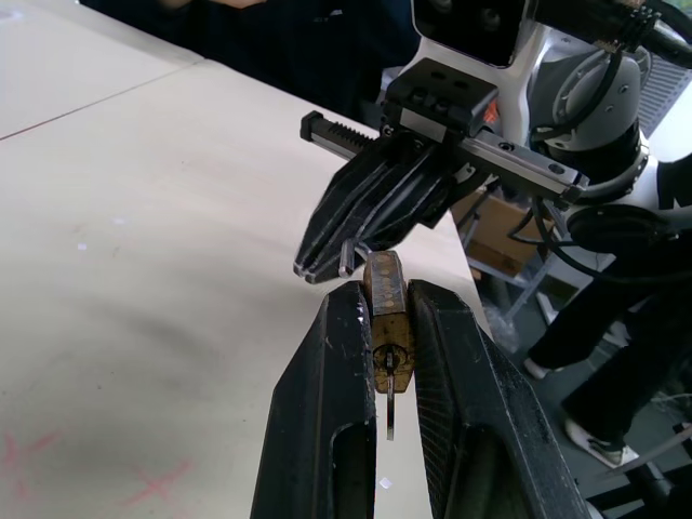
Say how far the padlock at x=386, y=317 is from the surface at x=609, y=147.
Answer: As the crow flies, the padlock at x=386, y=317 to the surface at x=609, y=147 is 240 mm.
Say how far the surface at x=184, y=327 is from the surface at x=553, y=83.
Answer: As the crow flies, the surface at x=184, y=327 to the surface at x=553, y=83 is 230 mm.
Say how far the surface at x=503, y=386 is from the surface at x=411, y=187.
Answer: As the crow flies, the surface at x=503, y=386 to the surface at x=411, y=187 is 100 mm.
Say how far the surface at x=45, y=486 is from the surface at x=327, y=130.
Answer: As the crow flies, the surface at x=45, y=486 to the surface at x=327, y=130 is 173 mm.
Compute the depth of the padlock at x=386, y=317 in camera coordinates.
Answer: Seen from the camera, the padlock at x=386, y=317 lies at a depth of 86 mm.
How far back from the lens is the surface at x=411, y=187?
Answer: Measured from the camera, the surface at x=411, y=187 is 153 mm away.
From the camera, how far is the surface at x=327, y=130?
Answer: The depth of the surface at x=327, y=130 is 196 mm.
